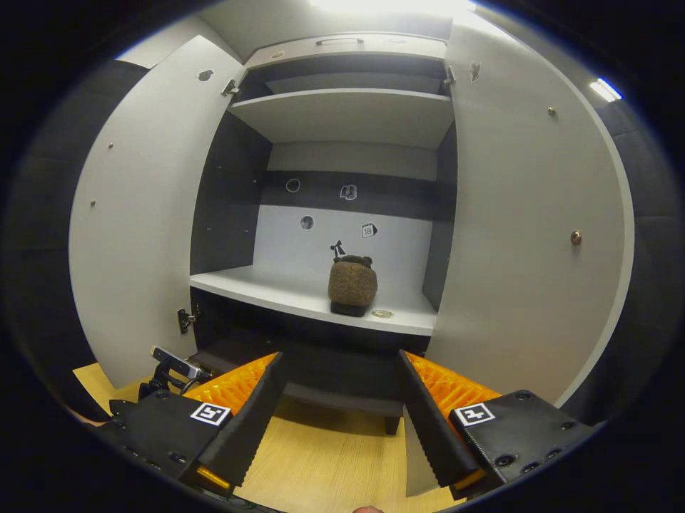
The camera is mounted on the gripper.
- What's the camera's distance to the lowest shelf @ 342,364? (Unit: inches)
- 18.1 inches
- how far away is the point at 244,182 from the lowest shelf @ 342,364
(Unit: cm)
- 56.7 centimetres
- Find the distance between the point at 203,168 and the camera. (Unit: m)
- 0.372 metres
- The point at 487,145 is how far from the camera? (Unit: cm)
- 19.2 centimetres
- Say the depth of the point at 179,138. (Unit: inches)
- 10.9 inches
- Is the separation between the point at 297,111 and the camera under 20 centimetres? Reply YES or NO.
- NO
